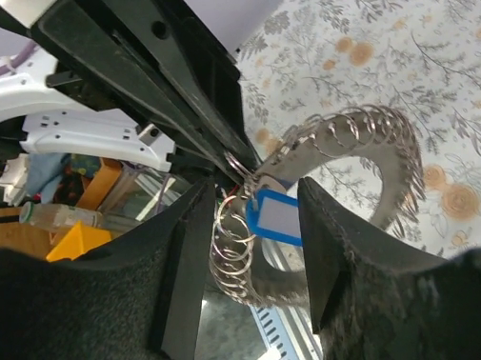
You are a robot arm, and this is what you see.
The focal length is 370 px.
* **fingertips to the small blue tag (millimeters):** 36
